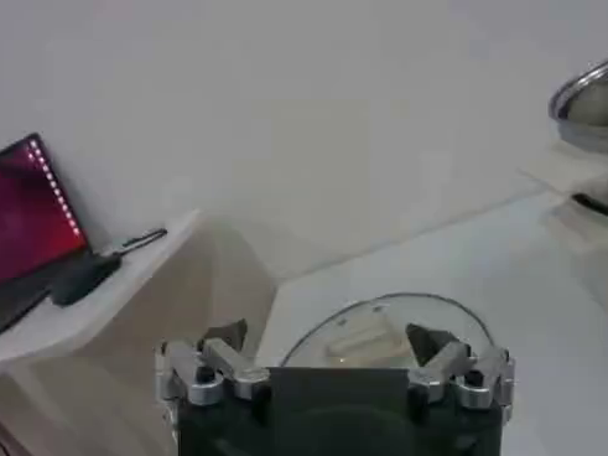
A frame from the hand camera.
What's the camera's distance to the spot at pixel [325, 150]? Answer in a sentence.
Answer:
Relative to the camera, the spot at pixel [325, 150] sits at a depth of 725 millimeters.
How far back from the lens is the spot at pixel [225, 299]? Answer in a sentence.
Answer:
In camera coordinates, the spot at pixel [225, 299] has a depth of 891 millimeters.
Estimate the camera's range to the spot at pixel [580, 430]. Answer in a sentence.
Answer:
The spot at pixel [580, 430] appears at a camera distance of 332 millimeters.
